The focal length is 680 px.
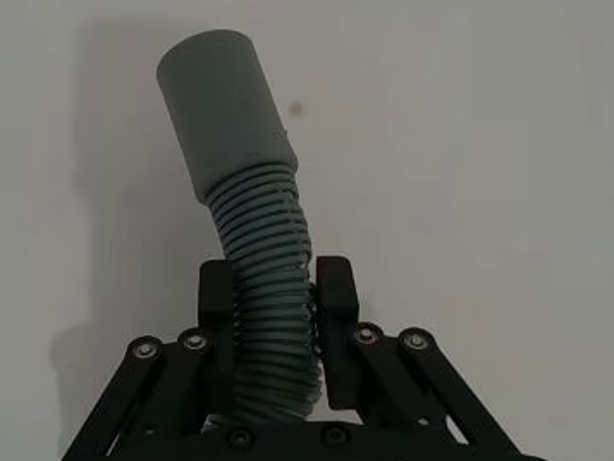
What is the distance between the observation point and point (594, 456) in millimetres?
179

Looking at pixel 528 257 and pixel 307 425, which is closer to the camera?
pixel 307 425

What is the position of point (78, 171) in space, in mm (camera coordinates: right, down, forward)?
(-61, -16, 176)

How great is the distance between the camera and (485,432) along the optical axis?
0.439 feet

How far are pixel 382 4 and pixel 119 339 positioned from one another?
4.85 inches

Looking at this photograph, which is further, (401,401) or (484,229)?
(484,229)

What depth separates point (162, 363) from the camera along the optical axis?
5.78 inches

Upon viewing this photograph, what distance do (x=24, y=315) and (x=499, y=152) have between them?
13.7 centimetres

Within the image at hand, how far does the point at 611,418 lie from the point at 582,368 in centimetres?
1.4

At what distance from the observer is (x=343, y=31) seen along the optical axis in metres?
0.20

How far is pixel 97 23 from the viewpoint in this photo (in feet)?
0.61

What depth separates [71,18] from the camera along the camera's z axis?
0.602ft

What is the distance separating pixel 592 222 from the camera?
0.20 m

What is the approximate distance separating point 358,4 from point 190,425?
13.0 cm

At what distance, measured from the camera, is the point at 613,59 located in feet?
0.71

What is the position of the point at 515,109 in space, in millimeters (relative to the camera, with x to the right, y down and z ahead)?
(61, -36, 202)

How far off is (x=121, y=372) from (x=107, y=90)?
0.08 m

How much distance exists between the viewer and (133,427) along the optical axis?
13.2cm

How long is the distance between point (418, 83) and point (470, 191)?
0.04 meters

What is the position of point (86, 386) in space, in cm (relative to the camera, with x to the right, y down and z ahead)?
(-5.4, 3.8, 16.3)

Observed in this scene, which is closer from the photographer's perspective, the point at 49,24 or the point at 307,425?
the point at 307,425
